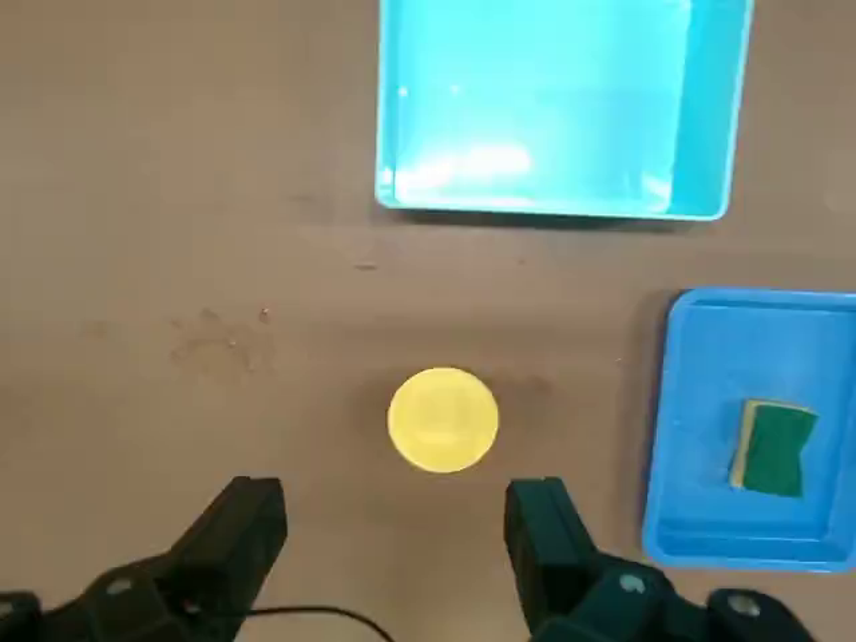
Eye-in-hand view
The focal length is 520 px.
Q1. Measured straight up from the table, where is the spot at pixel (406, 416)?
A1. 0.037 m

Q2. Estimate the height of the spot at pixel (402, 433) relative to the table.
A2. 0.040 m

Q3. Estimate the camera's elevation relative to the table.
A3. 0.582 m

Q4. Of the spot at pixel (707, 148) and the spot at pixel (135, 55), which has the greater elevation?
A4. the spot at pixel (707, 148)

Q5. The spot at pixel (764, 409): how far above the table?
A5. 0.024 m

